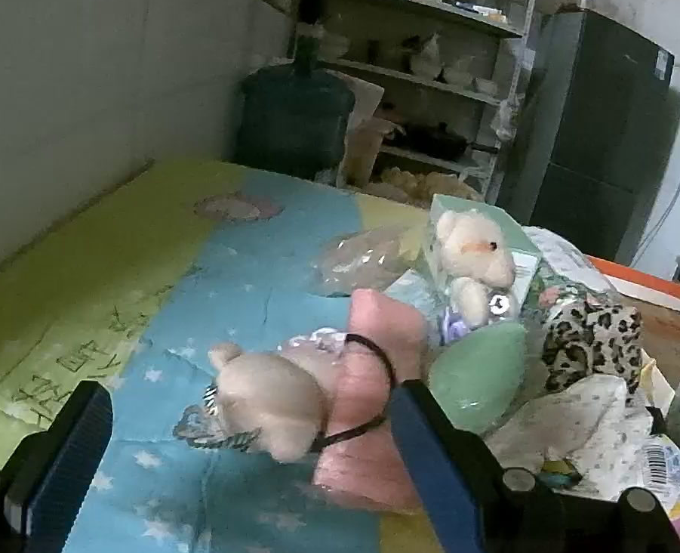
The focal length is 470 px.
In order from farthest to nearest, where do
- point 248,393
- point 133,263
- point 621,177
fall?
point 621,177, point 133,263, point 248,393

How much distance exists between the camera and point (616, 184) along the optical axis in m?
1.923

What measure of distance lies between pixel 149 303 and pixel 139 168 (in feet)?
0.982

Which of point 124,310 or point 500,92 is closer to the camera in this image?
point 124,310

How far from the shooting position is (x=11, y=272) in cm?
25.1

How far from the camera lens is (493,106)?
6.624ft

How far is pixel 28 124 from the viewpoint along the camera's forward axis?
25.7 cm

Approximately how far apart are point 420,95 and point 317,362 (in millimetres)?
2206

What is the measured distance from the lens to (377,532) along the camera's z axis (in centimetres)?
16.7

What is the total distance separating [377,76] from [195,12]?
1689 millimetres

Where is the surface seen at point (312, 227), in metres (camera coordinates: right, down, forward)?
(-0.025, -0.045, 0.423)

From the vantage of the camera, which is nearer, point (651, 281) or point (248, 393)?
point (248, 393)

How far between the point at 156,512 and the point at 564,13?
7.782ft

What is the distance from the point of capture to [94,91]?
1.121ft

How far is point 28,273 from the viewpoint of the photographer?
10.01 inches

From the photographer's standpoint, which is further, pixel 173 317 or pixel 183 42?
pixel 183 42

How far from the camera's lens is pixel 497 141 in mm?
2028

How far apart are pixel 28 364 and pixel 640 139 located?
2.382 metres

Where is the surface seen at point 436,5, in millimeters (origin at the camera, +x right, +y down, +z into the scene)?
(471, -1159, 1752)

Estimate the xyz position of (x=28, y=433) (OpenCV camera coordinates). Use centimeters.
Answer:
(-12.9, 6.9, 15.7)

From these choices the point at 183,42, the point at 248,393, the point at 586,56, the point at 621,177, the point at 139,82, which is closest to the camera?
the point at 248,393

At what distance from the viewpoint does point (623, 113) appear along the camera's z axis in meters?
1.746

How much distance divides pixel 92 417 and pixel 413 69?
2.089 m
